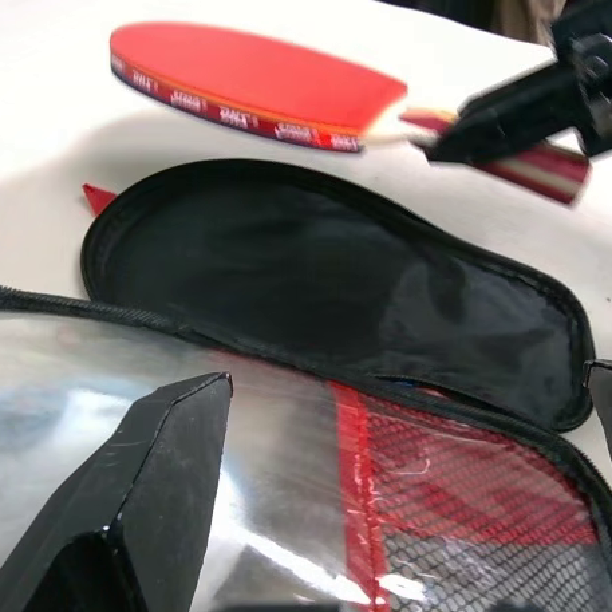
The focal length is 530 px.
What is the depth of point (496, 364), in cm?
25.1
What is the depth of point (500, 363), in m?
0.252
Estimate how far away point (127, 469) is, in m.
0.066
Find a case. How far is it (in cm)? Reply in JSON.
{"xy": [331, 288], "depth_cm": 27.6}
